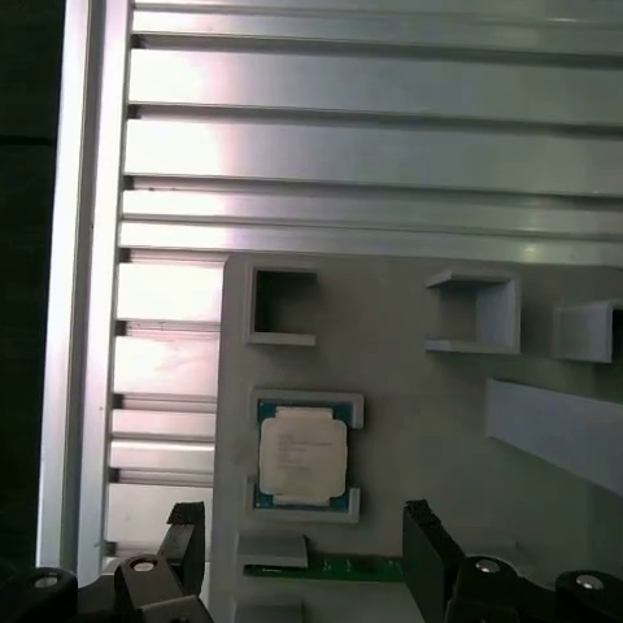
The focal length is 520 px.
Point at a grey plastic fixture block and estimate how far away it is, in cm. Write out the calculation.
Position in the image: (602, 331)
Opposite edges: (610, 361), (611, 300)
Size in pixels = √((611 - 610)² + (361 - 300)²) = 61 px
Actual size ≈ 2.8 cm
Distance from the camera = focal length · actual size / size in pixels = 520 · 2.8 / 61 = 23.9 cm
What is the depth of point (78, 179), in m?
0.282
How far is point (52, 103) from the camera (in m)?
1.141
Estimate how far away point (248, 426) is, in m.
0.271
